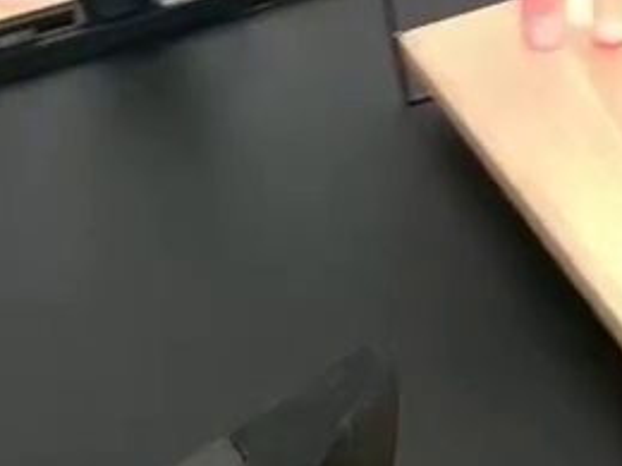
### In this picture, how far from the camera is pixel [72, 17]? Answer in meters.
approx. 0.67 m

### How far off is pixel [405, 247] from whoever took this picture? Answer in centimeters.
approx. 40 cm

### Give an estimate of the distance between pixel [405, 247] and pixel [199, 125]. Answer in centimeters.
approx. 20 cm

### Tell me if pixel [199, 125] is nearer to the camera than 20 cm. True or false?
false

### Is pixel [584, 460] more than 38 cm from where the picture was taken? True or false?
false

